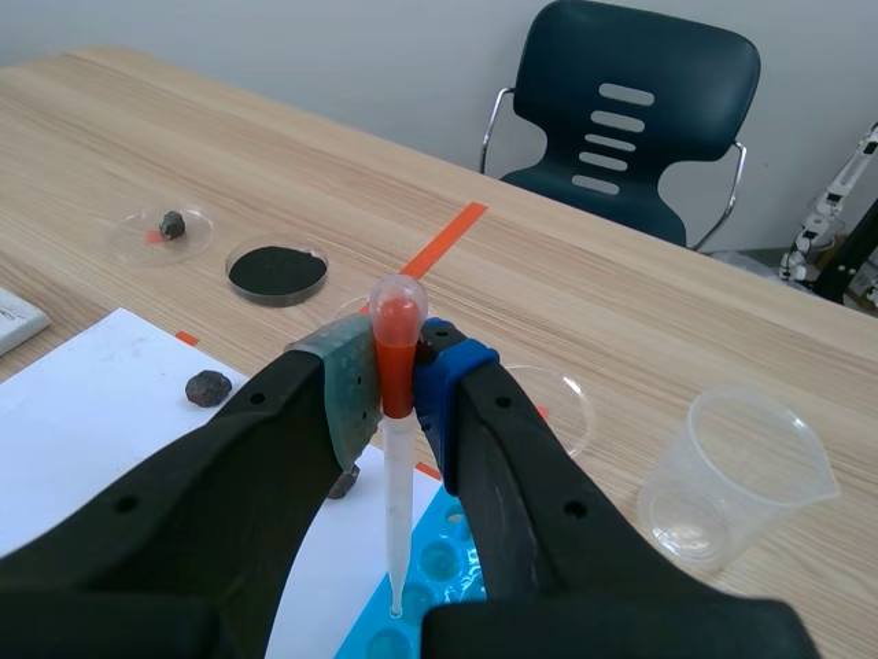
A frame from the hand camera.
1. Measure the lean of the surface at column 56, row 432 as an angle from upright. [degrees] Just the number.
89
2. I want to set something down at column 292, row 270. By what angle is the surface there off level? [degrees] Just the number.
1
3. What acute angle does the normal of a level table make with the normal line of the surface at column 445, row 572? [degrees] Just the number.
7
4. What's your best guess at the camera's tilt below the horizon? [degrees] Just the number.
45
